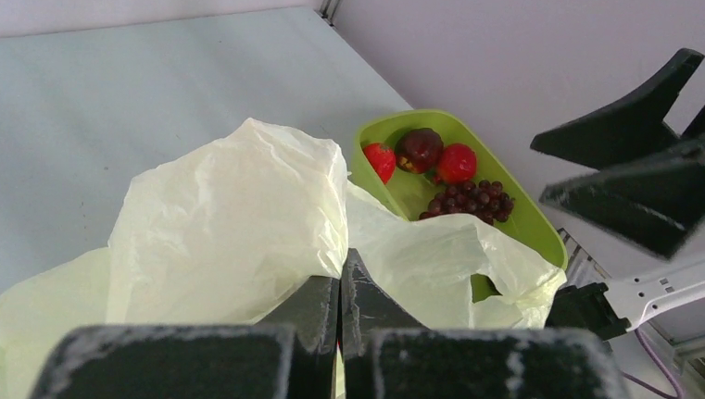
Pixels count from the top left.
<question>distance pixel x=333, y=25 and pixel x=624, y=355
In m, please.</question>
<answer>Around 0.917 m</answer>
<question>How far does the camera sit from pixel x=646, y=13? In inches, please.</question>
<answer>Around 24.1 in</answer>
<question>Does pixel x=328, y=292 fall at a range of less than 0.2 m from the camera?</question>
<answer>Yep</answer>
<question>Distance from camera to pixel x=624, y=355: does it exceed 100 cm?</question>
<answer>Nope</answer>
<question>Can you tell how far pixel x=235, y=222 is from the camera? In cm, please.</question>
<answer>Around 15.4 cm</answer>
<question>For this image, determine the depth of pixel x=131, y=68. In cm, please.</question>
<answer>Around 59.3 cm</answer>
